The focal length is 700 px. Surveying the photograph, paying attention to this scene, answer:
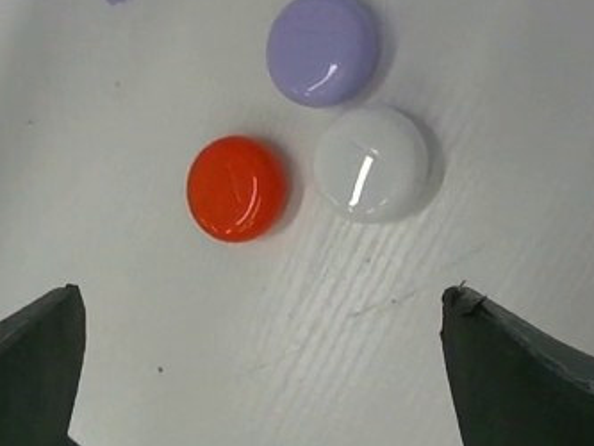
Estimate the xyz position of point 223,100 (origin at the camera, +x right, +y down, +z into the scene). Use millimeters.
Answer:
(-36, -59, 336)

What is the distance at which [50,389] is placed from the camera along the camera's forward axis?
0.123 meters

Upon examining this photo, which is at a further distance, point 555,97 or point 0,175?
point 0,175

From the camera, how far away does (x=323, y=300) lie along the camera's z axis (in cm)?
31.4

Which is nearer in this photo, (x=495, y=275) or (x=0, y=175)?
(x=495, y=275)

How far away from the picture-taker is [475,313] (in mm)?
128

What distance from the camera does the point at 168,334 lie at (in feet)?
1.157

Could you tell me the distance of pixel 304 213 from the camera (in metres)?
0.317

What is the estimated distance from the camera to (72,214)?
0.381m

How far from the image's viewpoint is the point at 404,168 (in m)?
0.283

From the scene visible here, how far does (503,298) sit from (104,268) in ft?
0.680

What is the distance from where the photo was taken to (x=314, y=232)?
0.315 m

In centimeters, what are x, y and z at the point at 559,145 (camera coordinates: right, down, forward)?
(10.0, -3.0, 26.9)

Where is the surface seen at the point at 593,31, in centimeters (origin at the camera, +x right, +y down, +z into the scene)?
(11.1, -7.2, 26.4)

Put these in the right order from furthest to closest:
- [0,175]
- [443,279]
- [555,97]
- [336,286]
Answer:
1. [0,175]
2. [336,286]
3. [443,279]
4. [555,97]

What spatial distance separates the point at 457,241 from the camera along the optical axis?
0.287m

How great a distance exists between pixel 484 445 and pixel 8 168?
35.5 cm

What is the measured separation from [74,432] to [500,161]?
0.270m

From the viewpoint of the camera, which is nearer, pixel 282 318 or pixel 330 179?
pixel 330 179

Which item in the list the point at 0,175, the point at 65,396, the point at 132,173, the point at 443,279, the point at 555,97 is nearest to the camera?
the point at 65,396

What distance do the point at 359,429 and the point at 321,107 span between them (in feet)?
0.463

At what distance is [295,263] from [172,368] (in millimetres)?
89

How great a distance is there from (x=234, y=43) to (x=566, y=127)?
155 mm
